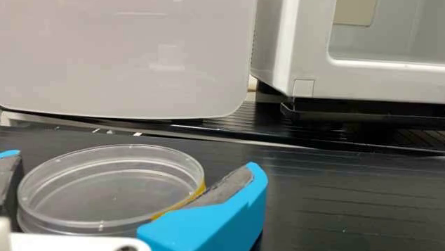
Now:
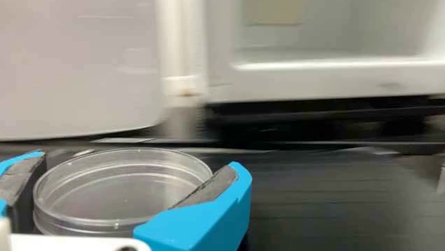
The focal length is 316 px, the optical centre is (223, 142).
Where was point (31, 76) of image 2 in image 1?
[118, 51]
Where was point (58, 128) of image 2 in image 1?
[137, 104]
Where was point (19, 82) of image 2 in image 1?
[106, 56]
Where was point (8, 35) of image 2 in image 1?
[102, 8]
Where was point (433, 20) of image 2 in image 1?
out of view
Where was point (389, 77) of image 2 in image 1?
out of view
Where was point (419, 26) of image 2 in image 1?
out of view
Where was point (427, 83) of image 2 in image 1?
out of view
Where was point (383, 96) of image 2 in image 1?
out of view
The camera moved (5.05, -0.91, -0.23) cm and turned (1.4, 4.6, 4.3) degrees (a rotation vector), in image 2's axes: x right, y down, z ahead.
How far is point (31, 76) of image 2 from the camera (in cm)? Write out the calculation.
In image 1: (118, 51)
Lens distortion: small
With the camera's turn undone = (118, 51) rotated by (-1.4, -4.6, -4.3) degrees = (83, 66)
Disparity in x = 83 - 31 = 52 px
Pixels from centre = 83 - 223 = -140 px
Depth = (focal length * move right - pixels from centre * move ahead) / disparity = (316 * 5.05 - (-140) * (-0.23)) / 52 = (1595.8 - 32.2) / 52 = 1563.6 / 52 = 30.1 cm
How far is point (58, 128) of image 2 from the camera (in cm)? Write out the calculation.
In image 1: (137, 104)
Lens distortion: small
With the camera's turn undone = (137, 104) rotated by (-1.4, -4.6, -4.3) degrees = (107, 119)
Disparity in x = 107 - 58 = 49 px
Pixels from centre = 107 - 223 = -116 px
Depth = (focal length * move right - pixels from centre * move ahead) / disparity = (316 * 5.05 - (-116) * (-0.23)) / 49 = (1595.8 - 26.68) / 49 = 1569.12 / 49 = 32.0 cm
